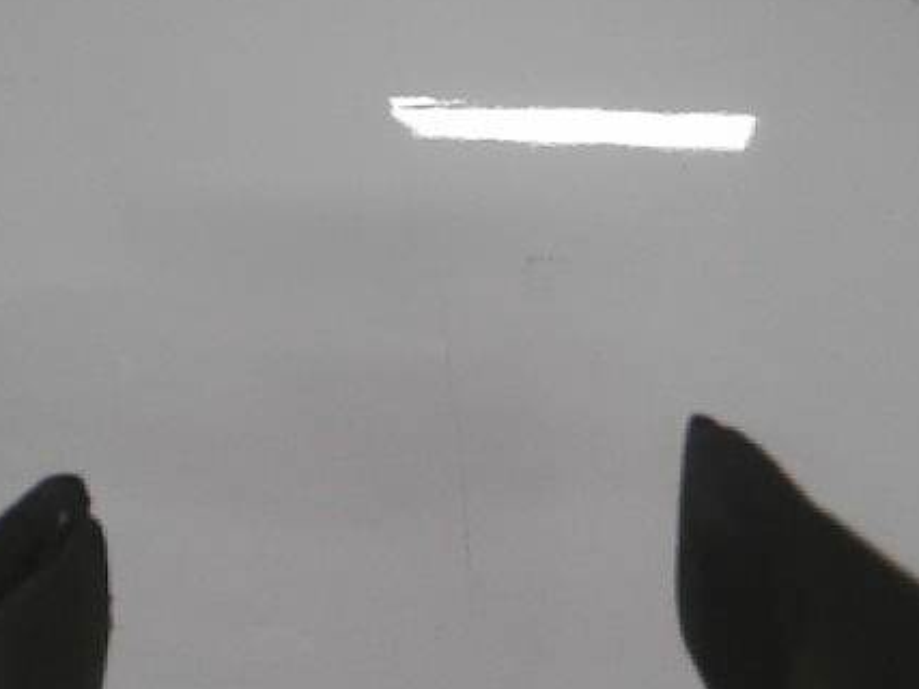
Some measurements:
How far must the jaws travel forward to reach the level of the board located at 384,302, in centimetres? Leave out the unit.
21.8
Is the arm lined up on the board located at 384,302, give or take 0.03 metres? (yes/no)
no
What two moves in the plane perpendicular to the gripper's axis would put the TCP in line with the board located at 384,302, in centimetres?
0.2 left; 6.5 down
